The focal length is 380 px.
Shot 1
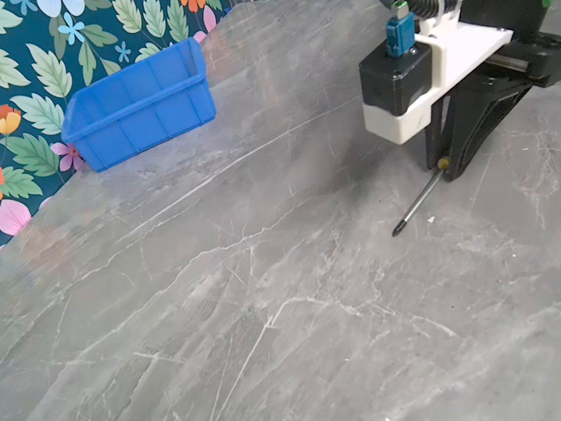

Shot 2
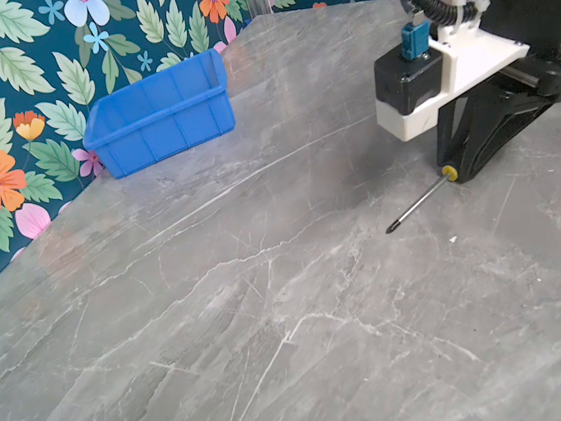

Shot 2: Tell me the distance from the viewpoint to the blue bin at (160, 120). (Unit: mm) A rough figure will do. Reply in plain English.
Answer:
I'd estimate 497 millimeters.
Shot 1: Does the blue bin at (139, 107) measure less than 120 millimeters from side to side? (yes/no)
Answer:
No
